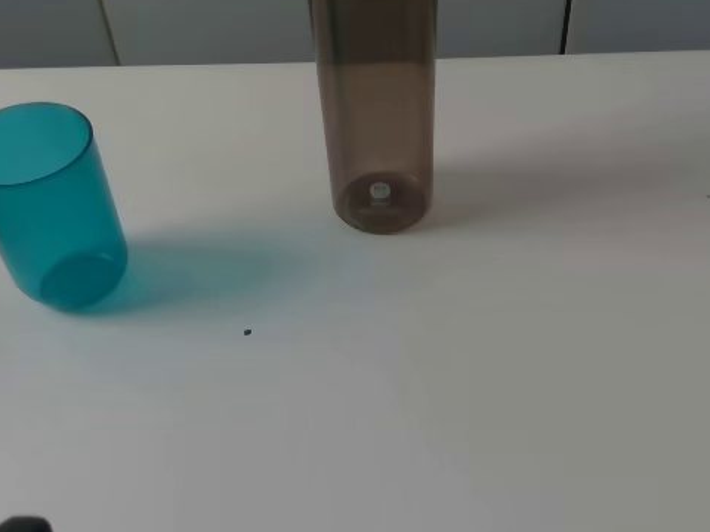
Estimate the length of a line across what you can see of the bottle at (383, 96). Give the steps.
Actual span: about 5.8 cm
Edge pixels: (320, 96), (434, 96)
Span in pixels = 434 - 320 = 114 px
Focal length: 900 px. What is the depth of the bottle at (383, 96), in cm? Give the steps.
Distance = focal length * actual span / span in pixels = 900 * 5.8 / 114 = 45.8 cm
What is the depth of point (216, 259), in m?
0.512
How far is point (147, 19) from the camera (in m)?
0.782
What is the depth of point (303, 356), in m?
0.463
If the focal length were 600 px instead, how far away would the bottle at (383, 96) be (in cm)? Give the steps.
Distance = focal length * actual span / span in pixels = 600 * 5.8 / 114 = 30.5 cm
